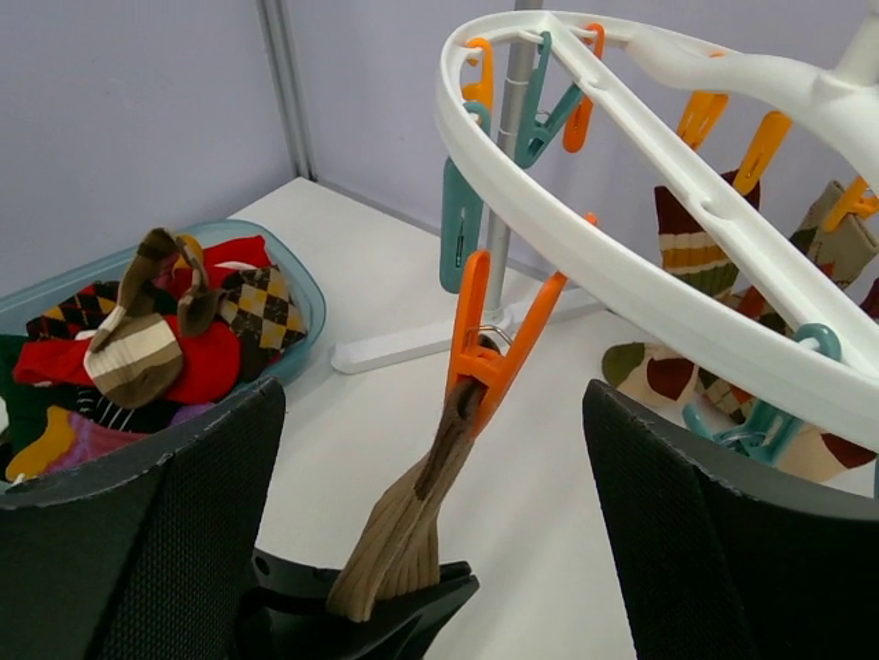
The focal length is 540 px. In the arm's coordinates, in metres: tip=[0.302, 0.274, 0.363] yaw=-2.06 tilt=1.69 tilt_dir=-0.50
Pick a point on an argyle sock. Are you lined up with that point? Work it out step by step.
Argyle sock: pixel (648, 371)
Where the gripper would land if lowered straight down: (435, 490)
Offset right in the picture ≈ 0.198 m
Offset up in the picture ≈ 0.252 m
Picture right, in the arm's axes = (cos(yaw), sin(yaw)) = (cos(-2.06), sin(-2.06)) = (-0.470, -0.883)
Picture up, in the arm's axes = (-sin(yaw), cos(yaw)) = (0.883, -0.470)
Move = offset right × picture right + offset up × picture up = 0.198 × (-0.470, -0.883) + 0.252 × (0.883, -0.470) = (0.129, -0.293) m
New position = tip + move = (0.302, 0.274) + (0.129, -0.293) = (0.431, -0.019) m
Distance to move = √(0.129² + (-0.293)²) = 0.320 m
Lined up (within 0.02 m)? 0.320 ≥ 0.02, so no
